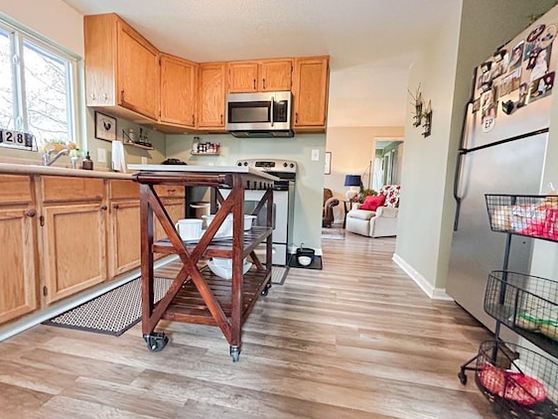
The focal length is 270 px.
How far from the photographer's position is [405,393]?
113cm

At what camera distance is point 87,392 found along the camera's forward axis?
1063 mm

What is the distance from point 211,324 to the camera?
133 centimetres

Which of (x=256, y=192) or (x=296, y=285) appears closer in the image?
(x=296, y=285)

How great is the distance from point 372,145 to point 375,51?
13.2 feet

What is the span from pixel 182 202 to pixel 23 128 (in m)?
1.49

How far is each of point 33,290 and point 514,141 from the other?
2.79 m

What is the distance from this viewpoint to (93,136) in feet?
8.42

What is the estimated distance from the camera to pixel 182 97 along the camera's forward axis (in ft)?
10.4

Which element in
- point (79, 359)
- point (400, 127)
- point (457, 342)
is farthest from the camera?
point (400, 127)

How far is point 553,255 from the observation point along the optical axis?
1.17 m

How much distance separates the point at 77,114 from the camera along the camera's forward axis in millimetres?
2445

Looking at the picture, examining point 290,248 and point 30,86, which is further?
point 290,248

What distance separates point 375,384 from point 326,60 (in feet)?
10.1

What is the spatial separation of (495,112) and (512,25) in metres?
1.00

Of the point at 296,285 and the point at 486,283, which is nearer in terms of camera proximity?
the point at 486,283

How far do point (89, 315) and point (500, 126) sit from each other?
8.95 feet

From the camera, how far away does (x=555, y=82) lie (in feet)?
3.97

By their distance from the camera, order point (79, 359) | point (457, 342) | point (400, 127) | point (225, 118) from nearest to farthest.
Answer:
point (79, 359) → point (457, 342) → point (225, 118) → point (400, 127)

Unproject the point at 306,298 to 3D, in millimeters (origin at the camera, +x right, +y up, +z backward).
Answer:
(210, -689, -2097)

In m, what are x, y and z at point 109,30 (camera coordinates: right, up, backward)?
(-1.51, 1.59, -2.39)

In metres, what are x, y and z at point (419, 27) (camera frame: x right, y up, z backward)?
(1.27, 1.65, -2.51)

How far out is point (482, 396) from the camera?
114 centimetres
